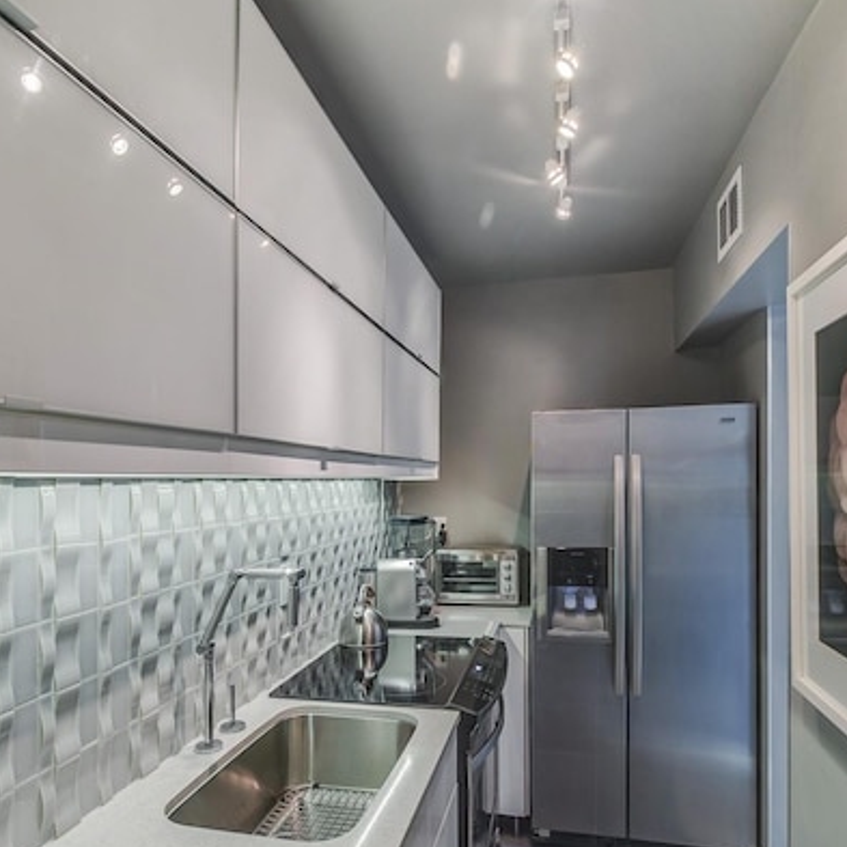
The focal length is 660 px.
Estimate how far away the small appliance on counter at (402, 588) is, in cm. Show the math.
Edges: (406, 557), (406, 627)
Actual span ≈ 30.1 cm
Span in the image = 627 − 557 = 70 px
Depth = focal length × actual span / span in the image = 660 × 30.1 / 70 = 283.8 cm
